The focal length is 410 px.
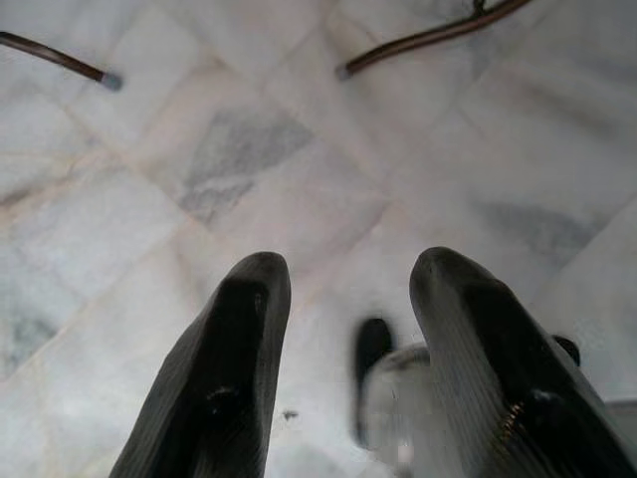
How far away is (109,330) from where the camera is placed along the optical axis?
0.69m

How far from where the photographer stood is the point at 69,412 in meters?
0.68

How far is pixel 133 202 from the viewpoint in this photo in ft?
2.33

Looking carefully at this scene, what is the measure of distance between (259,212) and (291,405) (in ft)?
1.07

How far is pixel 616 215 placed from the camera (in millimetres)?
756

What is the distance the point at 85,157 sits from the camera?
72.8cm

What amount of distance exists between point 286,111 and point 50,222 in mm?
465

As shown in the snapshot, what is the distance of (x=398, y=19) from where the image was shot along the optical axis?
781 mm

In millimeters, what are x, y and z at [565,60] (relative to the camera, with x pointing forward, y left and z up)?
(868, -529, 391)

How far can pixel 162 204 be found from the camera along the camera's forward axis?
0.71m

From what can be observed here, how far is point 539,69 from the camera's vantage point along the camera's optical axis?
85.9 cm

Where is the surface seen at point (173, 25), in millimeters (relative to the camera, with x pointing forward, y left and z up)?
(793, 294, 426)

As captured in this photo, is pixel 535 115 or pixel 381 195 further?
pixel 535 115

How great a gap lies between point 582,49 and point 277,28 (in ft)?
2.17

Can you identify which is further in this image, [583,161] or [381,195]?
[583,161]

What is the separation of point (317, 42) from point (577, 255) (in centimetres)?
60.6

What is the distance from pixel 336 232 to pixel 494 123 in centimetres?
40.2

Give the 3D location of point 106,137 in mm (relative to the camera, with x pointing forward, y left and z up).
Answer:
(733, 394, 187)

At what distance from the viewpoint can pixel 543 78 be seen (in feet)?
2.82

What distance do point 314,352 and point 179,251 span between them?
0.942 feet

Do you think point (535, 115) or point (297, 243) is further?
point (535, 115)
